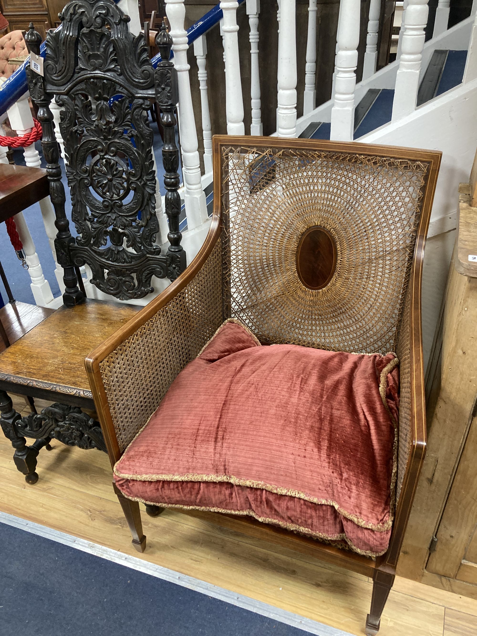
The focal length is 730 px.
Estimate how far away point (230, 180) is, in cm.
171.4
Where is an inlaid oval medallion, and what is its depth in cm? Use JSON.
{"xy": [316, 257], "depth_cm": 168.1}
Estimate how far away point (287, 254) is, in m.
1.71
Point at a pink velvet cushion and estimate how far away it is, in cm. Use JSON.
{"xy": [275, 439], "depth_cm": 140.8}
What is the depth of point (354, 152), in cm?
156.5
